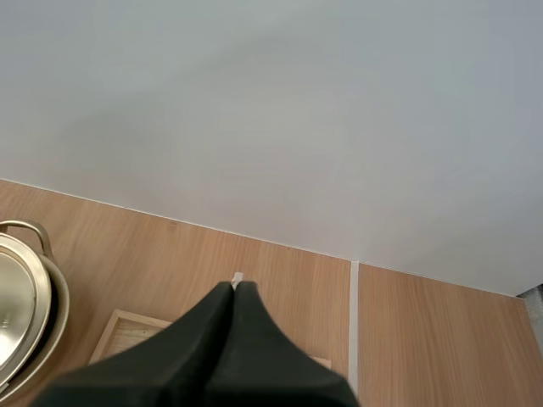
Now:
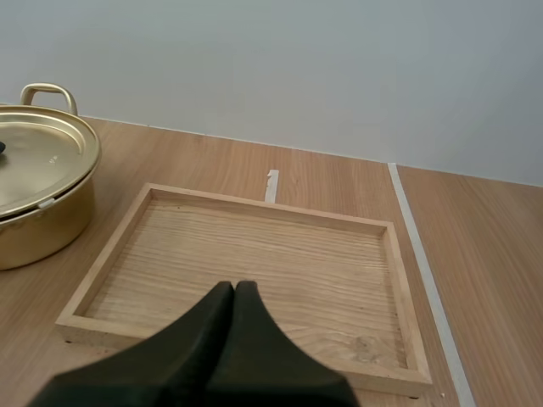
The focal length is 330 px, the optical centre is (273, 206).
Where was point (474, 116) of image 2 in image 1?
[434, 240]
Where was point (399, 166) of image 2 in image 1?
[361, 265]
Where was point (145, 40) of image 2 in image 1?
[115, 153]
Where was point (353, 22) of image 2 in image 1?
[318, 167]
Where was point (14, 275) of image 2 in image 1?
out of view
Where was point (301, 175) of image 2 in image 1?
[264, 277]
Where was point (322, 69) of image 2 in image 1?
[289, 194]
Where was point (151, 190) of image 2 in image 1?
[119, 318]
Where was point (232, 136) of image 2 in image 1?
[205, 223]
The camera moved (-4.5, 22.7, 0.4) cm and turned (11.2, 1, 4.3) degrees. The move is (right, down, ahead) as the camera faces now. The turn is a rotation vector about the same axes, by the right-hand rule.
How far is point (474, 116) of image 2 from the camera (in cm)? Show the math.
In image 1: (434, 240)
Lens distortion: small
With the camera's turn undone = (434, 240) rotated by (-11.2, -1, -4.3) degrees = (437, 294)
Shift in y = 294 - 116 = 178 px
Pixels from centre = 294 - 206 = 88 px
Depth = (focal length * move down - pixels from centre * move ahead) / shift = (330 * 22.7 - 88 * 0.4) / 178 = (7491 - 35.2) / 178 = 7455.8 / 178 = 41.9 cm
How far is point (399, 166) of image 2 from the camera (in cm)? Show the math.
In image 1: (361, 265)
Lens distortion: small
With the camera's turn undone = (361, 265) rotated by (-11.2, -1, -4.3) degrees = (366, 327)
Shift in y = 327 - 166 = 161 px
Pixels from centre = 327 - 206 = 121 px
Depth = (focal length * move down - pixels from centre * move ahead) / shift = (330 * 22.7 - 121 * 0.4) / 161 = (7491 - 48.4) / 161 = 7442.6 / 161 = 46.2 cm
